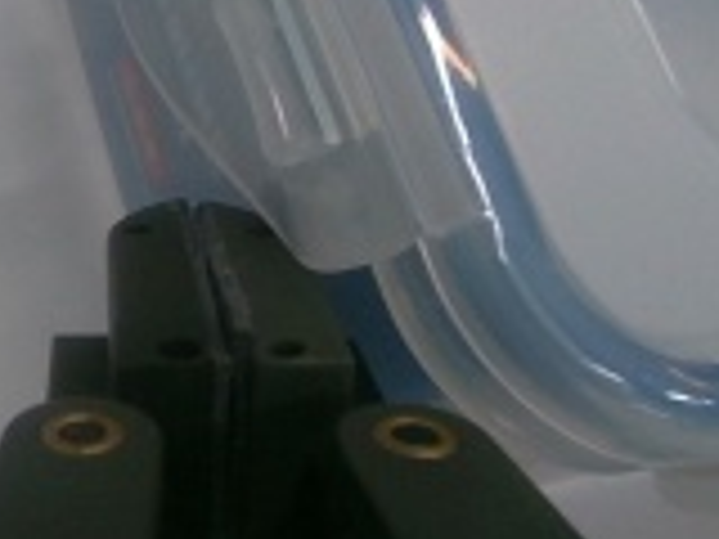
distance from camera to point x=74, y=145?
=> About 0.140 m
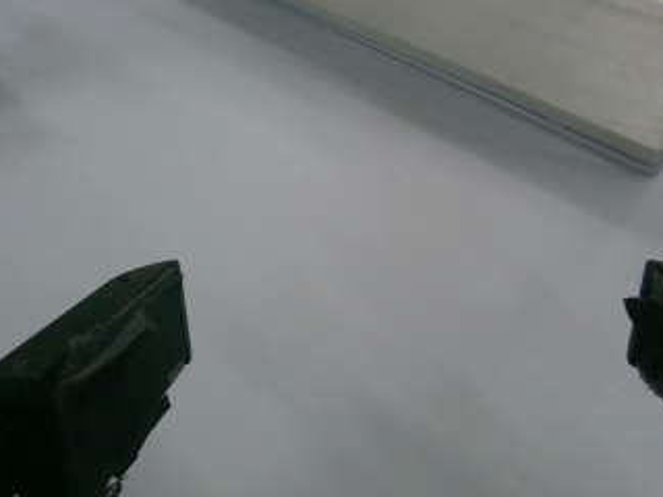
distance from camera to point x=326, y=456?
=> About 0.163 m
